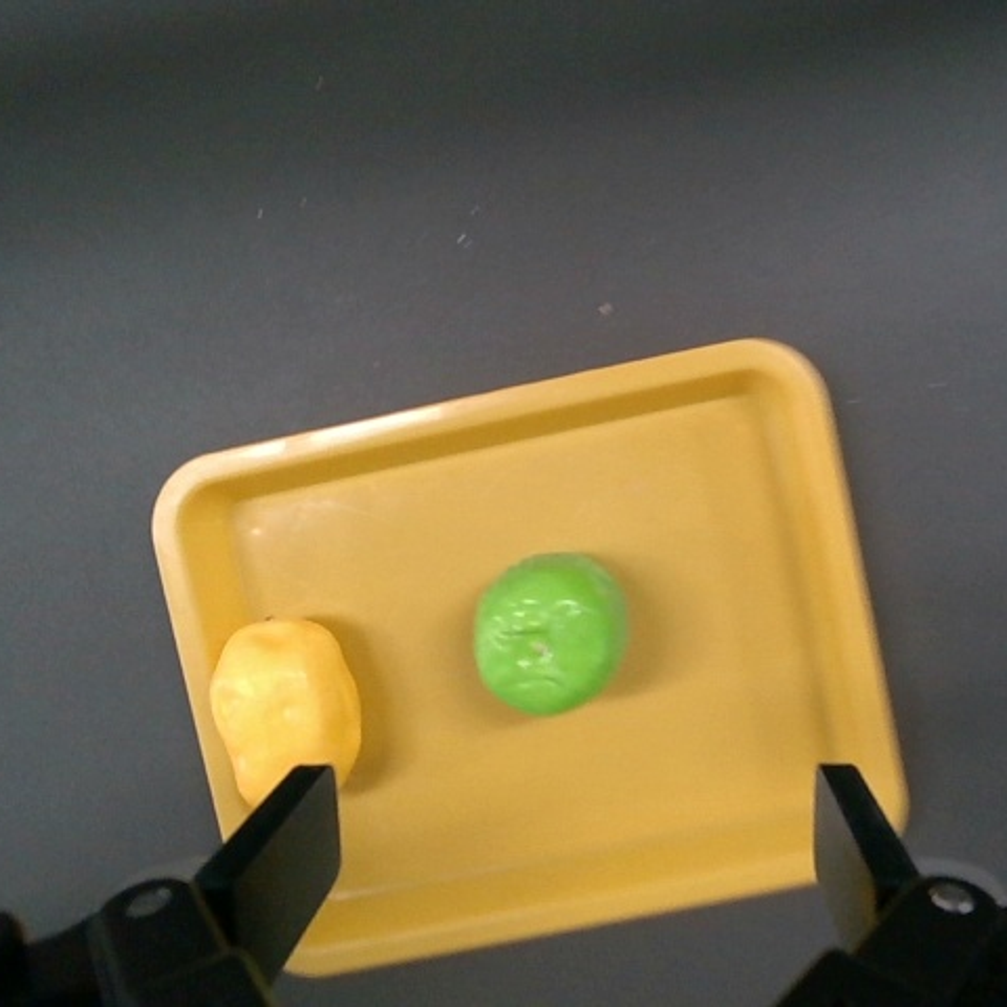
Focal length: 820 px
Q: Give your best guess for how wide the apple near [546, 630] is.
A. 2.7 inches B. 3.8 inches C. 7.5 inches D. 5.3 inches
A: A. 2.7 inches
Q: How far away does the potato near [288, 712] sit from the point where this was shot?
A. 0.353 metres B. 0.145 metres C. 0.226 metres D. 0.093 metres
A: A. 0.353 metres
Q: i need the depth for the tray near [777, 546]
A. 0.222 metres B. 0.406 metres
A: B. 0.406 metres
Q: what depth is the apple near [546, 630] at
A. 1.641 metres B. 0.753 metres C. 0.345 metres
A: C. 0.345 metres
